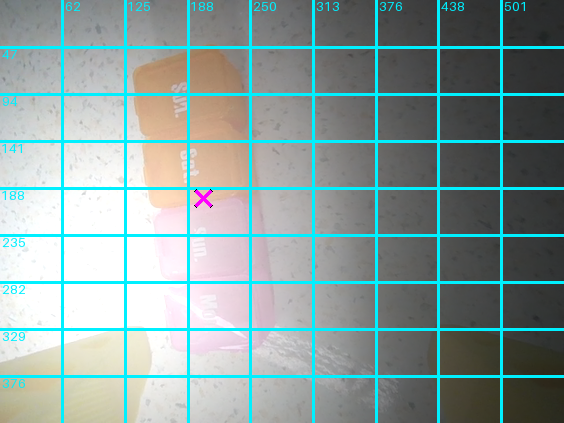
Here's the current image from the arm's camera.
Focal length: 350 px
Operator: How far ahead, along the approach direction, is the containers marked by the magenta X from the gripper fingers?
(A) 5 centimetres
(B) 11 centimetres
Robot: A
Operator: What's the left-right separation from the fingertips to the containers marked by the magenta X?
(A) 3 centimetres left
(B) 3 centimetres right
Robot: A
